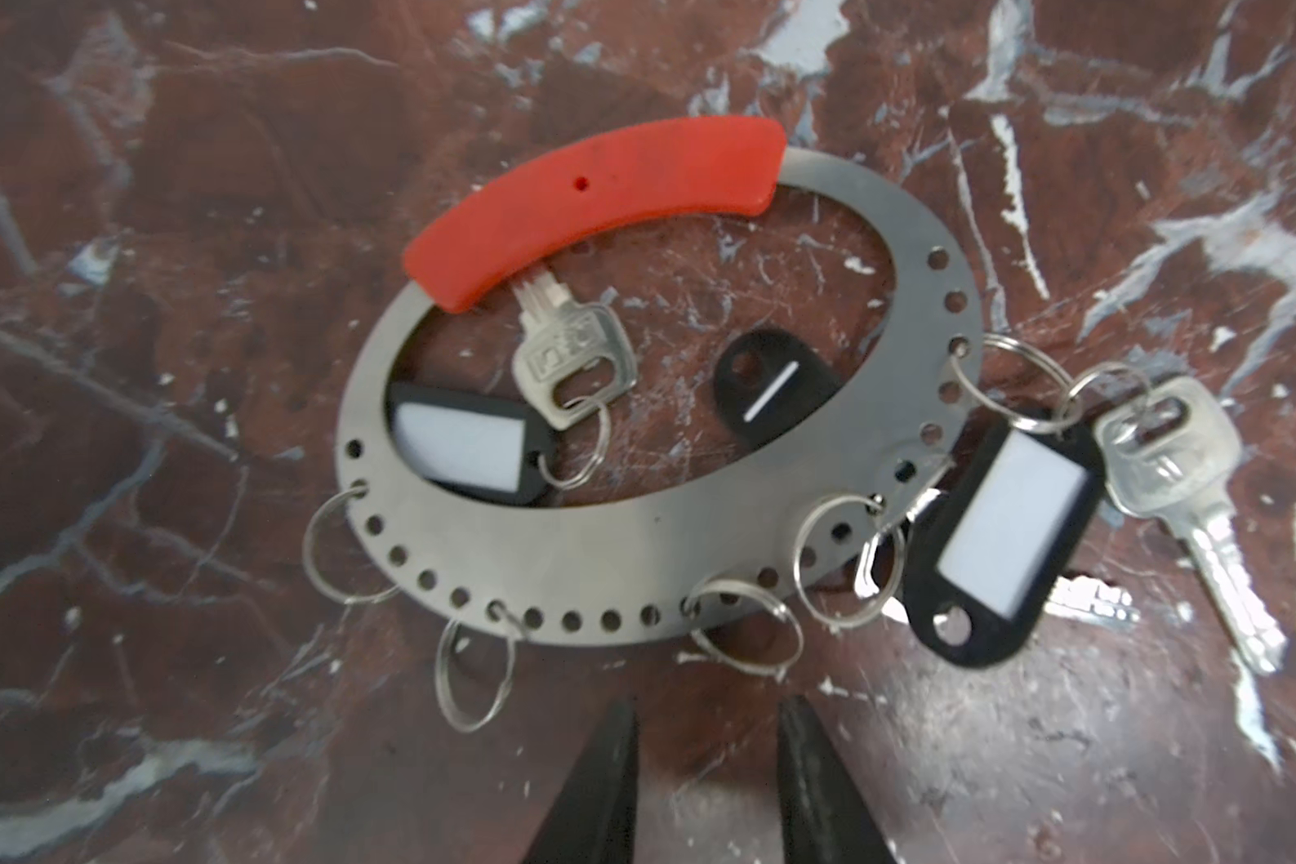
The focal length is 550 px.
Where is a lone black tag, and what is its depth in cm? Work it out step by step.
Pixel: (774, 385)
Opposite edges: (722, 420), (808, 346)
Span in pixels = √((808 - 722)² + (420 - 346)²) = 113 px
Actual span ≈ 2.2 cm
Depth = focal length · actual span / span in pixels = 550 · 2.2 / 113 = 10.7 cm
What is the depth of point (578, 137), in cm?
11.9
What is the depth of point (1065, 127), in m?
0.109
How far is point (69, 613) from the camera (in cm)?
13.1
